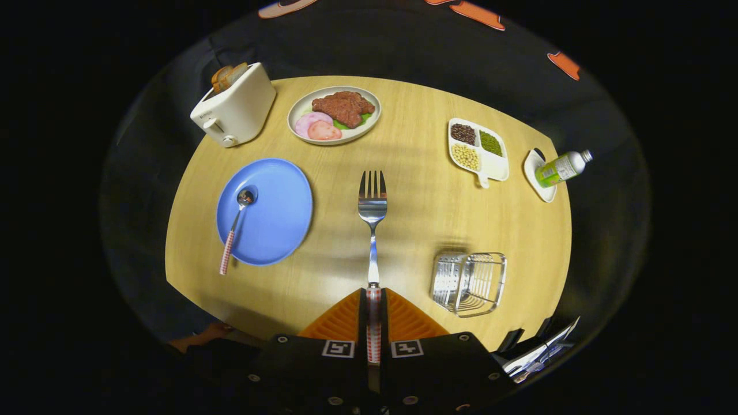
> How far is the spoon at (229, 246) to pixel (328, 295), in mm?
196 millimeters
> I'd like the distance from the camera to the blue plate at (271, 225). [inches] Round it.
12 inches
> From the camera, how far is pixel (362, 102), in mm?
344 millimeters
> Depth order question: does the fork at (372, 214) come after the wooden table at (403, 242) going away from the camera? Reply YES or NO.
NO
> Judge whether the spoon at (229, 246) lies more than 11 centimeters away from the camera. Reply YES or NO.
YES
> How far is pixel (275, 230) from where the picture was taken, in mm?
295 millimeters
